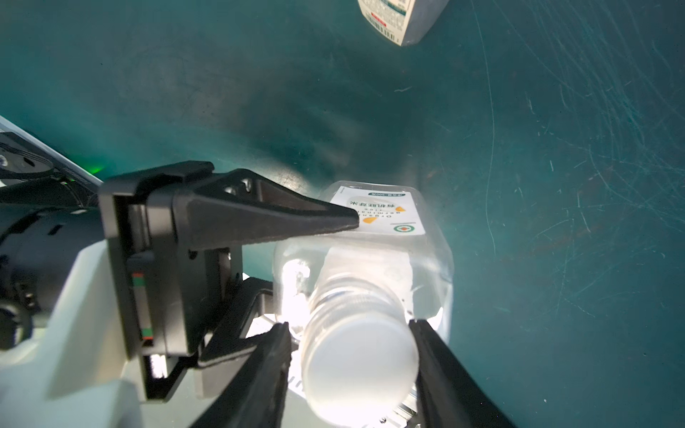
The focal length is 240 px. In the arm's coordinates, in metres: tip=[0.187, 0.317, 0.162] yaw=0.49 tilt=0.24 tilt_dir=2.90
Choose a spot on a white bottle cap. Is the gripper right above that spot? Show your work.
White bottle cap: at (360, 354)
Going straight down, the gripper lands at: (344, 337)
Error right in the picture ≈ 0.008 m
Error up in the picture ≈ 0.011 m, after correcting for the viewing angle (in raw pixels, the point is below the landing spot)
Picture right, in the arm's axes = (cos(yaw), sin(yaw)) = (cos(0.49), sin(0.49)) = (0.882, 0.471)
Picture up, in the arm's axes = (-sin(yaw), cos(yaw)) = (-0.471, 0.882)
Move = error right × picture right + error up × picture up = 0.008 × (0.882, 0.471) + 0.011 × (-0.471, 0.882) = (0.002, 0.013) m
Goal = tip + move = (0.187, 0.317) + (0.002, 0.013) = (0.189, 0.330) m
Distance to move = √(0.002² + 0.013²) = 0.013 m
Lined up (within 0.02 m)? 0.013 < 0.02, so yes
